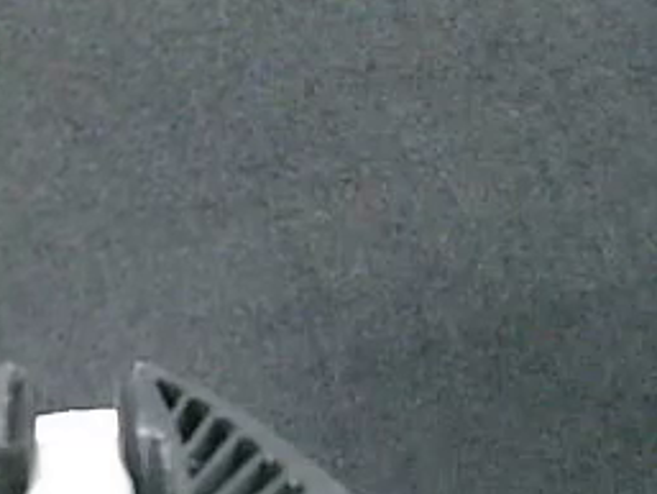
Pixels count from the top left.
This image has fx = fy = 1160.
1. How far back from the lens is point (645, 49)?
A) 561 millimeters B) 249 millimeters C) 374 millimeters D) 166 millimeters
B) 249 millimeters
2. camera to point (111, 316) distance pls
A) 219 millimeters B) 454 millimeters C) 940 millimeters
A) 219 millimeters
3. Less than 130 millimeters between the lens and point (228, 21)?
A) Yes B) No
B) No
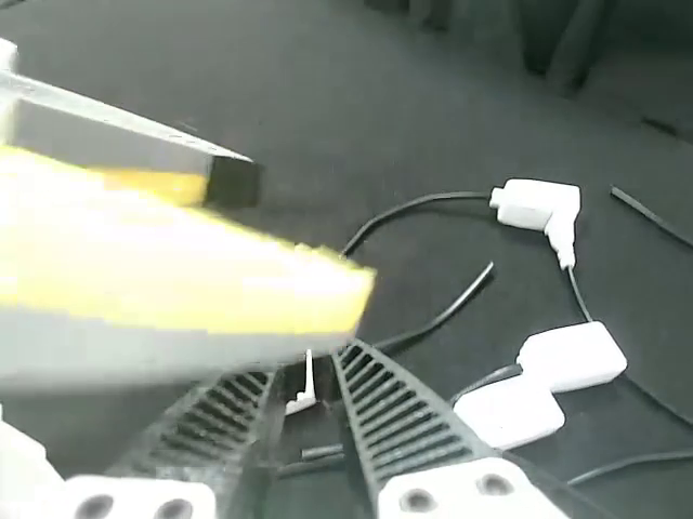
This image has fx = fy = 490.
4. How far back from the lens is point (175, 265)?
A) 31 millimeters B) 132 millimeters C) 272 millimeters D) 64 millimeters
D) 64 millimeters
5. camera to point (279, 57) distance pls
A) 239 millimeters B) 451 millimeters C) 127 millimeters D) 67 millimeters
B) 451 millimeters
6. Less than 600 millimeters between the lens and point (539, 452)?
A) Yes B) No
A) Yes
